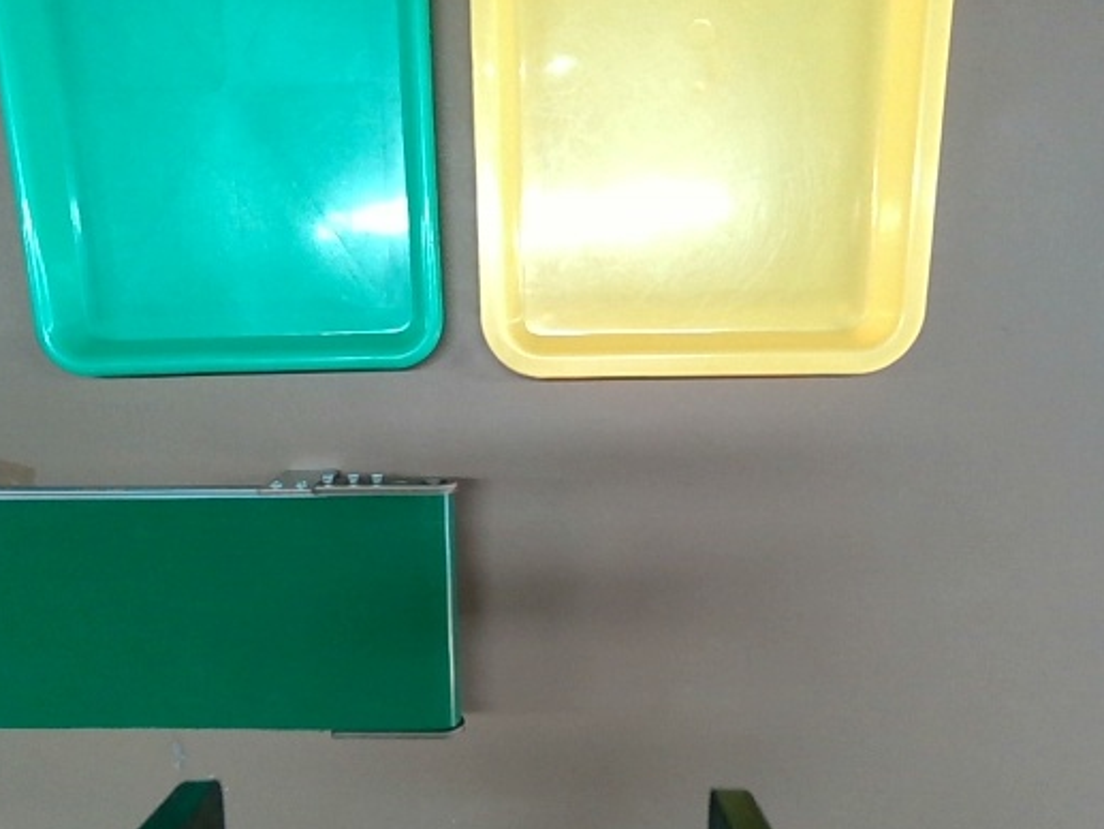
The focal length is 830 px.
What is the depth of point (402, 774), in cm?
59.8
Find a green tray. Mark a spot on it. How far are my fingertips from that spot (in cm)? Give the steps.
Where the fingertips would meet: pixel (474, 808), depth ≈ 16.4 cm
Green tray: pixel (221, 150), depth ≈ 50.4 cm
Forward = object depth − fingertip depth = 50.4 − 16.4 = 34.0 cm
Right of the fingertips ≈ -17.8 cm
Down from the fingertips ≈ -27.9 cm
Distance = √(forward² + right² + down²) = √(34.0² + (-17.8)² + (-27.9)²) = 47.4 cm
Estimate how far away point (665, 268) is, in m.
0.513
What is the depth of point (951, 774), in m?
0.587
